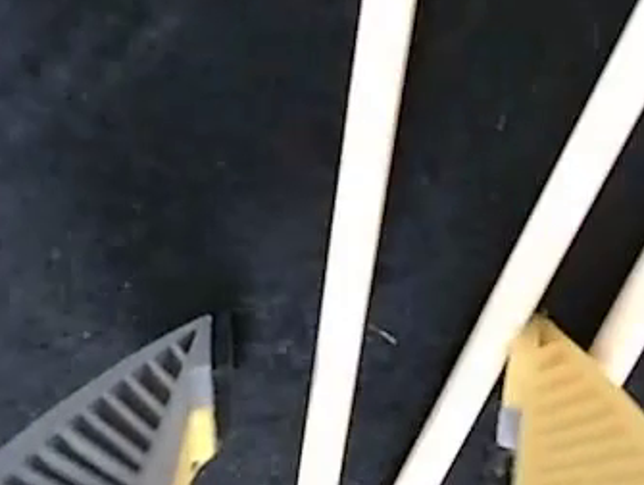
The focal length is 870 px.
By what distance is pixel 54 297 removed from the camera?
0.118 m

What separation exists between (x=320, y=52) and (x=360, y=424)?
0.183 feet

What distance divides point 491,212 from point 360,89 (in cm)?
2.4

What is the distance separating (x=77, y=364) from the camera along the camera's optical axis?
124 millimetres

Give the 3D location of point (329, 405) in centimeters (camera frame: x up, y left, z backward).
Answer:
(-2.3, -0.1, -12.5)

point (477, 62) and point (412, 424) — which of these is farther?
point (412, 424)

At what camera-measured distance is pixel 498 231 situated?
4.43 inches

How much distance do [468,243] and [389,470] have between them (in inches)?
1.57

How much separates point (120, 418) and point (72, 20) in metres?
0.047

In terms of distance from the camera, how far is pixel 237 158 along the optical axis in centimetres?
10.8

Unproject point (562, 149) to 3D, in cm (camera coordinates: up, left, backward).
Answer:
(1.1, -2.9, -10.7)

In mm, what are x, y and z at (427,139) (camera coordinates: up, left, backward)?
(12, -13, -106)

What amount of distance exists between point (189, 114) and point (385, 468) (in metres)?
0.062

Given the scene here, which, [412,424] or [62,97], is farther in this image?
[412,424]

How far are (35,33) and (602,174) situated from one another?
69 millimetres

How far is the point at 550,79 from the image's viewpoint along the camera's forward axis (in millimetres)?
103

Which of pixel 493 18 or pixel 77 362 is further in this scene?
pixel 77 362

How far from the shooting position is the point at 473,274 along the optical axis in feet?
0.379

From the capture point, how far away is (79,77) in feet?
0.337

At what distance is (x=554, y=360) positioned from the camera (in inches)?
4.42

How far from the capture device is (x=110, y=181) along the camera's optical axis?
0.109 metres
